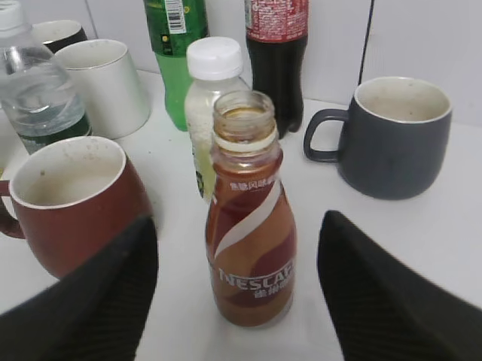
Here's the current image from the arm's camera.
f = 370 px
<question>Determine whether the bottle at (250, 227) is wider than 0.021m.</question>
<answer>Yes.</answer>
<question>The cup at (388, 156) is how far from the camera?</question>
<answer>11.6in.</answer>
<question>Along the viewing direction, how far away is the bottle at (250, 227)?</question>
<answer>7.4in.</answer>
